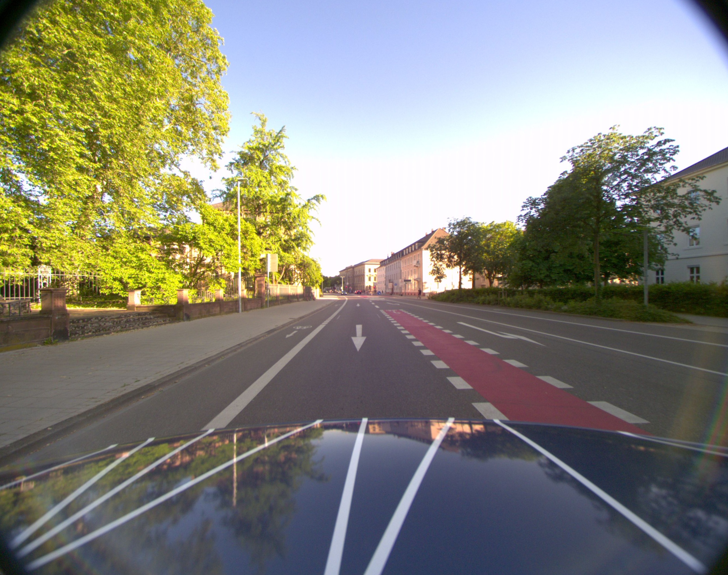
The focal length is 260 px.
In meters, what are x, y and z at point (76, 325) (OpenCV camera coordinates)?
(-9.45, 1.16, 8.37)

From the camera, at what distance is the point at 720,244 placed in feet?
80.1

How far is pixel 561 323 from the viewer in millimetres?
12034

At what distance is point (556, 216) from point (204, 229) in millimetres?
20227

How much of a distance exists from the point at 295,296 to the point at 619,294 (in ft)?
95.6

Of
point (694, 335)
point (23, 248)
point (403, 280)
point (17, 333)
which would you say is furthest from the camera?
point (403, 280)

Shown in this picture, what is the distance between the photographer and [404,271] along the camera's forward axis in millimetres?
75865

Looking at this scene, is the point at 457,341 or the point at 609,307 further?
the point at 609,307

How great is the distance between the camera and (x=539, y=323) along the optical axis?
1166 cm

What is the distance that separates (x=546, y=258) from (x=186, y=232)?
34.5 m

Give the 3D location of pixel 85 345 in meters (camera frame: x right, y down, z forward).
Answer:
(-7.98, 1.58, 7.28)

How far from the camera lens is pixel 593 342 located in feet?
25.2

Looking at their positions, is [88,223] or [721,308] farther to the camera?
[88,223]

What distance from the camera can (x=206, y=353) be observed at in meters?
6.71

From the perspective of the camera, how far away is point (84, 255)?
2603cm

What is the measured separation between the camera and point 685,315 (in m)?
14.3

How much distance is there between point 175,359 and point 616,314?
60.0 ft

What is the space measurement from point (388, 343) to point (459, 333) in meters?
3.04

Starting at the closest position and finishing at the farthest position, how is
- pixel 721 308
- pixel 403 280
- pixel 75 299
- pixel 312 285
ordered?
pixel 721 308 < pixel 75 299 < pixel 312 285 < pixel 403 280

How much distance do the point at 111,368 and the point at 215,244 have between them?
1044cm

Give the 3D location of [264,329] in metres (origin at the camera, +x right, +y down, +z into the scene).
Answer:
(-4.16, 1.62, 10.55)

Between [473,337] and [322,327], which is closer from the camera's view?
[473,337]

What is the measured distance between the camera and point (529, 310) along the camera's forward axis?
18.4 m
